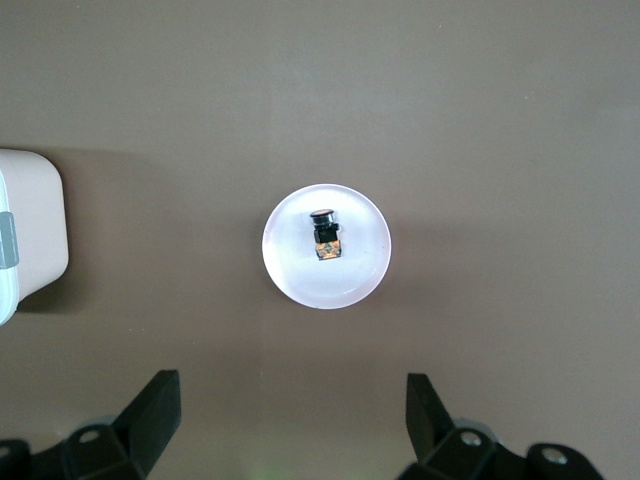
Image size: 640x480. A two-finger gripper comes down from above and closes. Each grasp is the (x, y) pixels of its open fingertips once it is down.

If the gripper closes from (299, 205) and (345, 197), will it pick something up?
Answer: No

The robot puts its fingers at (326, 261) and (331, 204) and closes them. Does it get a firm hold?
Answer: Yes

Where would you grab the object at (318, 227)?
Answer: [[308, 235], [345, 230]]

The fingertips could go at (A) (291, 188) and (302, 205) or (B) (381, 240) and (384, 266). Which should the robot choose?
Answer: A

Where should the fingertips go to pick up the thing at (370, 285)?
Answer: [[369, 252], [396, 255]]

